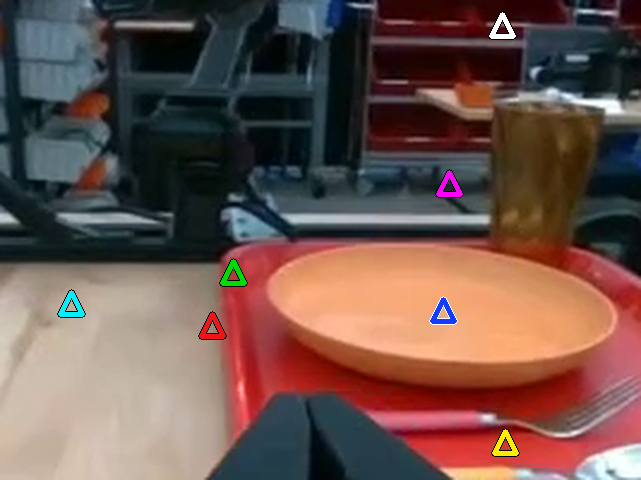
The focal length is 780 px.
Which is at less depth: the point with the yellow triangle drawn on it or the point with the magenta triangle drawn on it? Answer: The point with the yellow triangle drawn on it
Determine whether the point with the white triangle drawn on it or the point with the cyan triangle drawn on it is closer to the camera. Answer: The point with the cyan triangle drawn on it
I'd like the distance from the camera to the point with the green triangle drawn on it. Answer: 66.6 centimeters
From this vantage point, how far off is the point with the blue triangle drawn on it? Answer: 61.9 centimeters
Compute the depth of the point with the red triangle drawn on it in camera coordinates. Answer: 59.5 centimeters
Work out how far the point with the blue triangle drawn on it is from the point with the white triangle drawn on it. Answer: 374.1 centimeters
